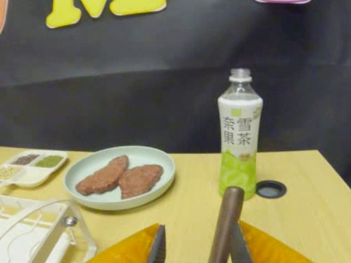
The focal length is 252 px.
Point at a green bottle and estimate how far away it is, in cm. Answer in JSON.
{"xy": [239, 141], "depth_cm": 31.8}
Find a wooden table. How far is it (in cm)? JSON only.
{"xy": [318, 208], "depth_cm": 33.6}
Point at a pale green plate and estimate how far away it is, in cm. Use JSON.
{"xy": [113, 201], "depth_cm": 32.0}
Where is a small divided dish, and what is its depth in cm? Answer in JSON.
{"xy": [31, 167], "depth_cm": 44.3}
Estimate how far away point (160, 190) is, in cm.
35.6
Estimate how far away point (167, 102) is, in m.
0.584
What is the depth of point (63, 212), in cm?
21.7
